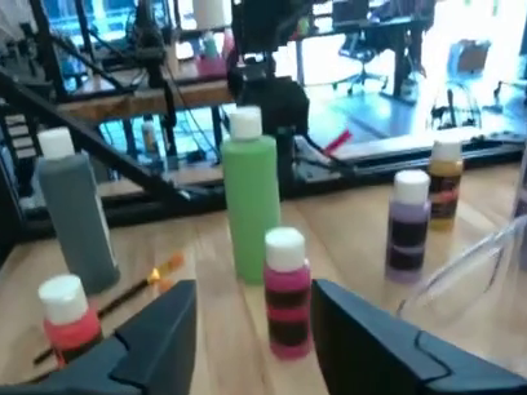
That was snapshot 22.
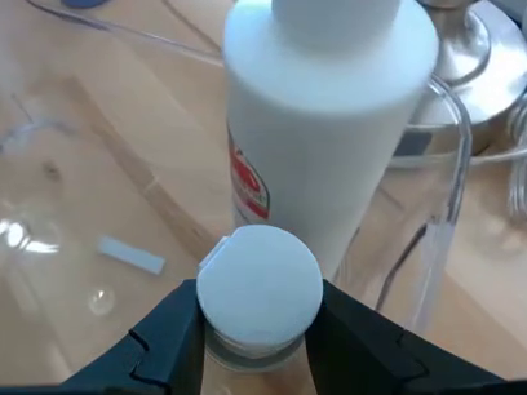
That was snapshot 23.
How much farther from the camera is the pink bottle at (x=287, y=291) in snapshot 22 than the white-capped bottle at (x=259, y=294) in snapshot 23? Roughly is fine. 20 cm.
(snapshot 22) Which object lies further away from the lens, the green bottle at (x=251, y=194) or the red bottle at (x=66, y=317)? The green bottle.
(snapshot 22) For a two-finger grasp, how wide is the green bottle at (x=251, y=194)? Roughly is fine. 5 cm.
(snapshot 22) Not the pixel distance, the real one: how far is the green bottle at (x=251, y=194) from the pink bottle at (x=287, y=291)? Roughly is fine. 11 cm.
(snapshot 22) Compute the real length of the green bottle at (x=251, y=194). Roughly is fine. 16 cm.
